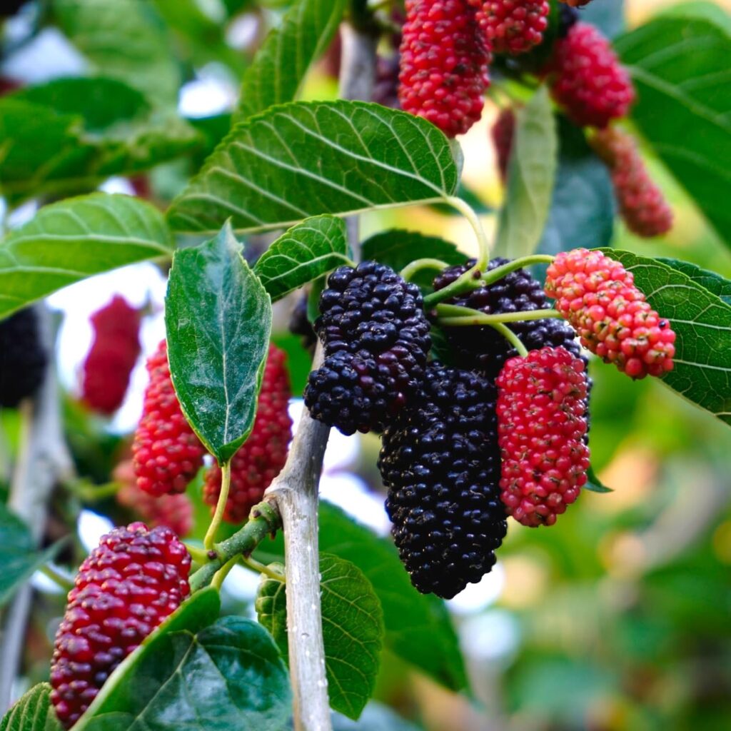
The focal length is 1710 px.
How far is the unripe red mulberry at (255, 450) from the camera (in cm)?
25.7
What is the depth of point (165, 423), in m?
0.255
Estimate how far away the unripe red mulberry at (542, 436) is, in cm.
23.5
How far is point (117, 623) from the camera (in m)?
0.225
